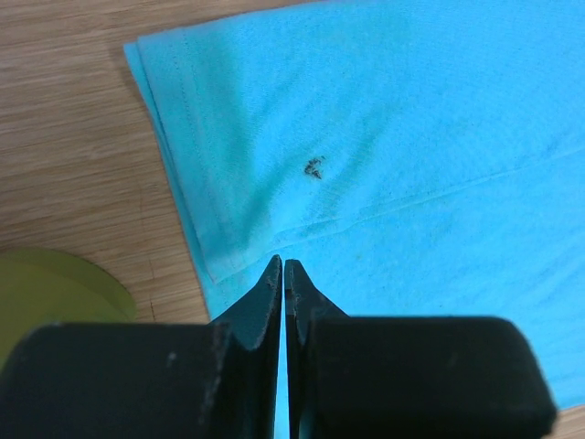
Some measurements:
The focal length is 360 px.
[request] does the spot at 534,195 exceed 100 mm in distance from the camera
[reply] Yes
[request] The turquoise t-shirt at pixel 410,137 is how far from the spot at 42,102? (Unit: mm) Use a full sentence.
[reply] The actual distance between the spot at 42,102 and the turquoise t-shirt at pixel 410,137 is close to 176 mm.
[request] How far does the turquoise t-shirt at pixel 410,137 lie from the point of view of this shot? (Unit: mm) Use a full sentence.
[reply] The turquoise t-shirt at pixel 410,137 appears at a camera distance of 190 mm.
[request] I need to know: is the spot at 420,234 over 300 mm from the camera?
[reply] No
